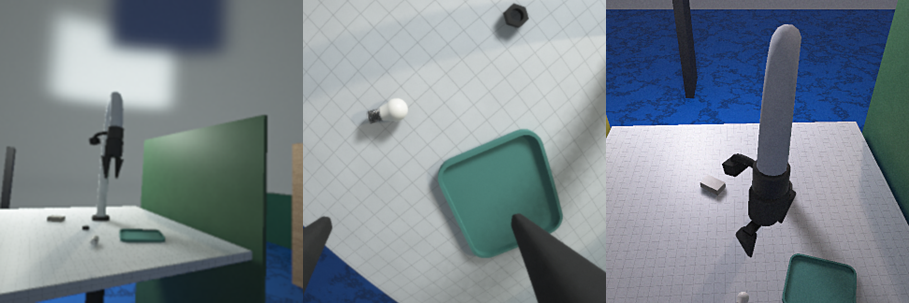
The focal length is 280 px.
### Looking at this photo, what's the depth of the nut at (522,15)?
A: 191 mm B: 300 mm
B

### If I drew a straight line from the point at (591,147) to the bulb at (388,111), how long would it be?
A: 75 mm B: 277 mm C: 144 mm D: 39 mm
B

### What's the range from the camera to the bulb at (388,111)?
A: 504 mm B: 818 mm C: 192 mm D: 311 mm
D

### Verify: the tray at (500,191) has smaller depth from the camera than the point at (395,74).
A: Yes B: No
B

